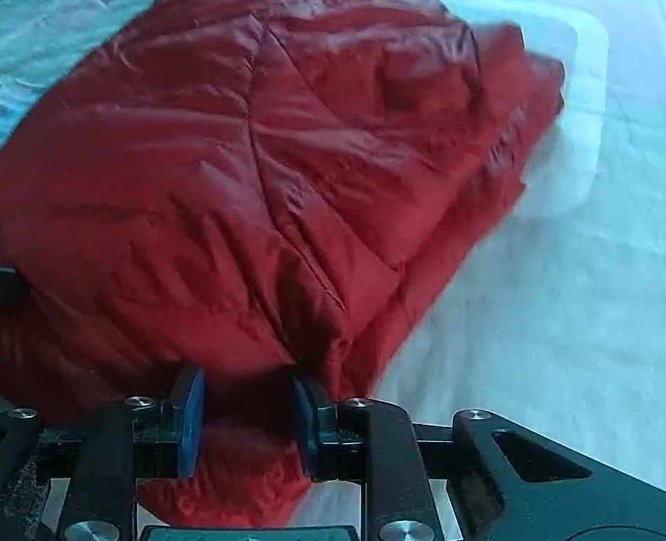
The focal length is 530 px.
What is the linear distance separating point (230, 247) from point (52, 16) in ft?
1.707

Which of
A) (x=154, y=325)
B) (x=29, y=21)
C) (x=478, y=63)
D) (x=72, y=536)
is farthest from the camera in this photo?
(x=29, y=21)

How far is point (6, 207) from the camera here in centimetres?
19.6

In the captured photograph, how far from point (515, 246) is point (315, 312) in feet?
0.389

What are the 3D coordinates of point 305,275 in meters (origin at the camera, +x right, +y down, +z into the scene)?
(-0.008, 0.001, 0.159)

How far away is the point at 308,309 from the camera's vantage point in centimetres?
15.5

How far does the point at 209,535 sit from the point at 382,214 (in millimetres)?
130

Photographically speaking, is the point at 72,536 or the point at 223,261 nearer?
the point at 72,536

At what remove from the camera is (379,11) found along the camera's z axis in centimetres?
22.4

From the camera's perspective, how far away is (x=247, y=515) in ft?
0.456

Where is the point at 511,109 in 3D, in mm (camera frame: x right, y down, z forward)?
(78, -67, 215)

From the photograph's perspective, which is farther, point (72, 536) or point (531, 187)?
point (531, 187)

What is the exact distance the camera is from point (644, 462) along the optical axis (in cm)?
16.2

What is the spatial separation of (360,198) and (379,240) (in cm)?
1.5

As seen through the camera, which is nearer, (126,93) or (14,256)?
(14,256)

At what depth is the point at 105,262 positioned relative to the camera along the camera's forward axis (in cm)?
16.0

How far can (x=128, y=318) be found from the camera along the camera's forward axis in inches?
6.12

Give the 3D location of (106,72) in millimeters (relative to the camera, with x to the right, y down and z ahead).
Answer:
(-106, -96, 229)

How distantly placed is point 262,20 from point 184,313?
144mm

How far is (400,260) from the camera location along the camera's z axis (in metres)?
0.177

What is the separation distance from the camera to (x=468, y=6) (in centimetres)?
39.0

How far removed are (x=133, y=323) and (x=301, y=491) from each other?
0.234ft

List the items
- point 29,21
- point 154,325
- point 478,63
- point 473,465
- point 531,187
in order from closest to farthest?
point 473,465, point 154,325, point 478,63, point 531,187, point 29,21
